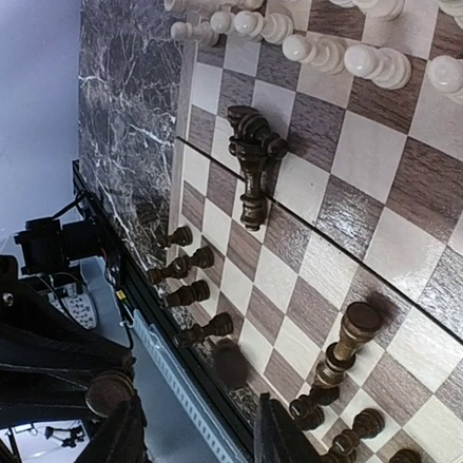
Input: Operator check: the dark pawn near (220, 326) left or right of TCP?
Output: That's right.
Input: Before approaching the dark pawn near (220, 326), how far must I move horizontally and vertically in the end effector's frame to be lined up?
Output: You'd move 0.015 m right and 0.081 m down.
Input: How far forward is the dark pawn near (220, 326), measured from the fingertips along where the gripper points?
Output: 0.136 m from the fingertips.
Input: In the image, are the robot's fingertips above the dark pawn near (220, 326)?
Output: No.
